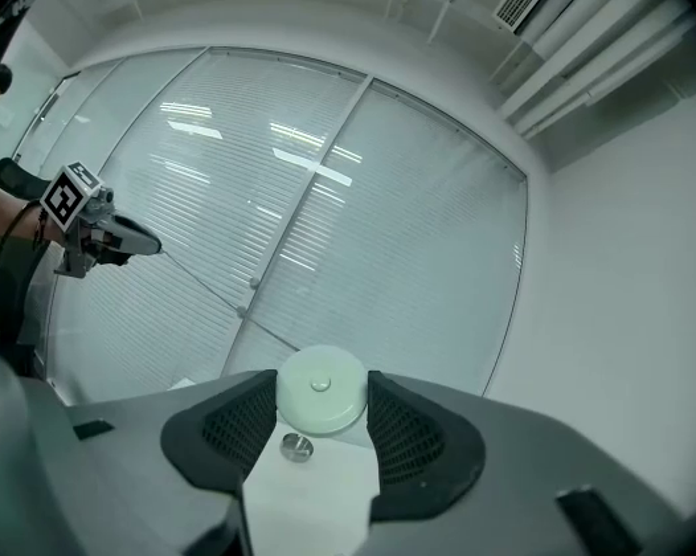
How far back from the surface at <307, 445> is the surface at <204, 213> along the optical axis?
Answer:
0.095 metres
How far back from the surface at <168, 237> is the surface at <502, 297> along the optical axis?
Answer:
0.267 metres
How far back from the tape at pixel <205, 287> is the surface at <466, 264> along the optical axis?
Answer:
0.212 metres
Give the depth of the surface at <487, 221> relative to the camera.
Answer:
0.857 metres
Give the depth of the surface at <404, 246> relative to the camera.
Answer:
0.757 metres
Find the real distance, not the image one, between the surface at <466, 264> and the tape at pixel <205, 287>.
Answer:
1.033 metres
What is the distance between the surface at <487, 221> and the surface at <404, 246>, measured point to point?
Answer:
0.491 metres
